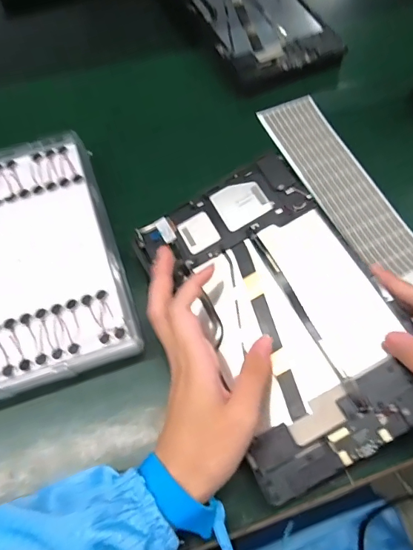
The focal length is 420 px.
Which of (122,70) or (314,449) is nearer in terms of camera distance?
(314,449)

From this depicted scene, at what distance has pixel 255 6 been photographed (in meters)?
0.541

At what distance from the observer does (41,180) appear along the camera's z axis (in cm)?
38.1

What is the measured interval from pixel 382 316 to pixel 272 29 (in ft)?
1.319

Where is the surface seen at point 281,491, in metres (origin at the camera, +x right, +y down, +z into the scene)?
(0.050, 0.145, 0.286)

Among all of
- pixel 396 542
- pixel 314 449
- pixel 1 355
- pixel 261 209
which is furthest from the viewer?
pixel 396 542

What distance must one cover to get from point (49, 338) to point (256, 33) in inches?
17.17

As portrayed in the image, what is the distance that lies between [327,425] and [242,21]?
48.8 cm

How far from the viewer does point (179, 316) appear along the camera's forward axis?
0.289 metres

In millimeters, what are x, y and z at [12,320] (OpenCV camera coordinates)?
(-150, 35, 329)

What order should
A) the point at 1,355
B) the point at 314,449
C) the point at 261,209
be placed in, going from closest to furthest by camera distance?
the point at 314,449 < the point at 1,355 < the point at 261,209

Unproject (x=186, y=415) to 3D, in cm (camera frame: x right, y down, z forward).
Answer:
(-1.3, 9.1, 27.6)

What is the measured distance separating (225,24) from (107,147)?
29.4 centimetres

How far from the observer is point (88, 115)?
70.3 centimetres

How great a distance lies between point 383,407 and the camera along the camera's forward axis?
11.35 inches

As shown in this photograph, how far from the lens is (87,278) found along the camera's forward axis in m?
0.343

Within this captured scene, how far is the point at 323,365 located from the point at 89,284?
192 mm

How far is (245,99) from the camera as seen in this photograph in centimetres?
47.4

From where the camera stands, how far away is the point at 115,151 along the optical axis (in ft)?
2.347

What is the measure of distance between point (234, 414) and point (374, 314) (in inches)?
5.15

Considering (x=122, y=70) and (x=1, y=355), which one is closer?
(x=1, y=355)

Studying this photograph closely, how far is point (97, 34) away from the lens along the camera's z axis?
2.206ft

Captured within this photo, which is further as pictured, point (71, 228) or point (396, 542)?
point (396, 542)
